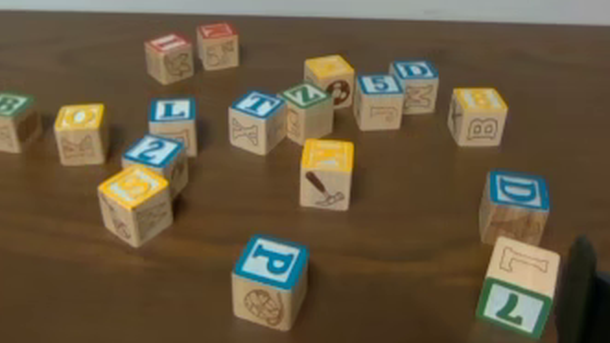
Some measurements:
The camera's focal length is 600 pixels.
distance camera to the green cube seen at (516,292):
29.2 cm
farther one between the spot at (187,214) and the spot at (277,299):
The spot at (187,214)
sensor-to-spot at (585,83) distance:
51.1 cm
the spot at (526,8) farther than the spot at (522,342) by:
30.2 cm
